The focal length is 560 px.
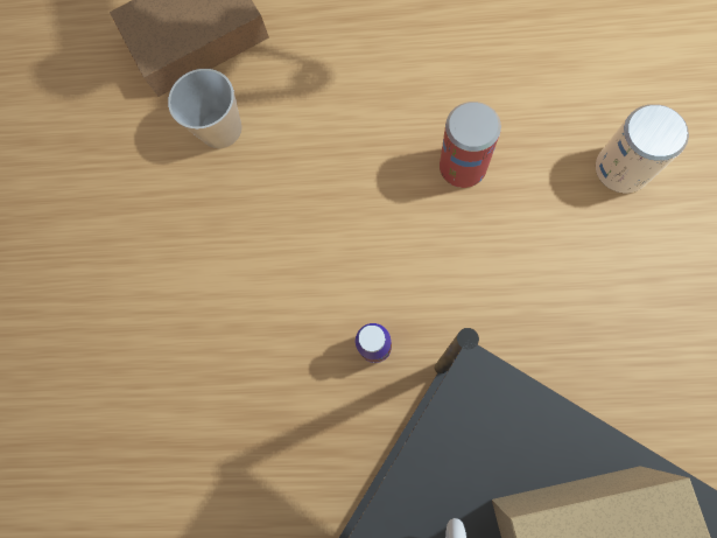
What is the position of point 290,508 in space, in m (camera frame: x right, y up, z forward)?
(-0.084, -0.295, 0.692)

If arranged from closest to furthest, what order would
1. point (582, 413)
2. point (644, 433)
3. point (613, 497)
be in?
point (613, 497)
point (582, 413)
point (644, 433)

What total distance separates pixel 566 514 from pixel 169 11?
0.825 meters

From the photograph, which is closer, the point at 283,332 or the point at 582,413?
the point at 582,413

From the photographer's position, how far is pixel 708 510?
381mm

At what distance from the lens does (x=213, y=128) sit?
74.5 cm

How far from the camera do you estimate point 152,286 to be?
77.5 centimetres

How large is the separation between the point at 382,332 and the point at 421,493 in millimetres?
265

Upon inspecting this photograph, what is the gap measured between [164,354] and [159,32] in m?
0.467

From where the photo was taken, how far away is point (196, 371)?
74.2cm

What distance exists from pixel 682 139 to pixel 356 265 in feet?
1.391

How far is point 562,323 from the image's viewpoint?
28.37 inches

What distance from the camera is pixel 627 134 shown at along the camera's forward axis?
2.170 feet

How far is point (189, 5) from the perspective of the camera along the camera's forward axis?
82.2 cm

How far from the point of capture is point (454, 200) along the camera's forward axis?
0.772 metres

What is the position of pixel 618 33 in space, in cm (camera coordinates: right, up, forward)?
(38.1, 34.5, 81.6)

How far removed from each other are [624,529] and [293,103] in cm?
69.0

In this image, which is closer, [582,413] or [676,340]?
[582,413]

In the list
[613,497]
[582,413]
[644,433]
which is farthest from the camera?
[644,433]

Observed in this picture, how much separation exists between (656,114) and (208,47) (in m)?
0.609

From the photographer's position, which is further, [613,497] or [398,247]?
[398,247]

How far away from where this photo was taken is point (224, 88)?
77.5 centimetres

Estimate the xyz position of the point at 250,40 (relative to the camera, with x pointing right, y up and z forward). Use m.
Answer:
(-0.164, 0.346, 0.841)
